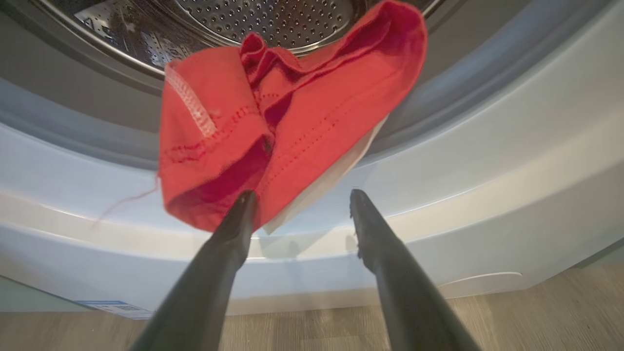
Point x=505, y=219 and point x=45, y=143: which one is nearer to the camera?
I'd say point x=45, y=143.
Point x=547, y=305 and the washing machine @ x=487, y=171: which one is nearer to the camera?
I'd say the washing machine @ x=487, y=171.
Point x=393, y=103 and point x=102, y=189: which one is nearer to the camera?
I'd say point x=393, y=103.
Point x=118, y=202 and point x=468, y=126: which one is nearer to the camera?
I'd say point x=468, y=126.
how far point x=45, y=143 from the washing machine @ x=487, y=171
Roughly 246 mm in a straight line.
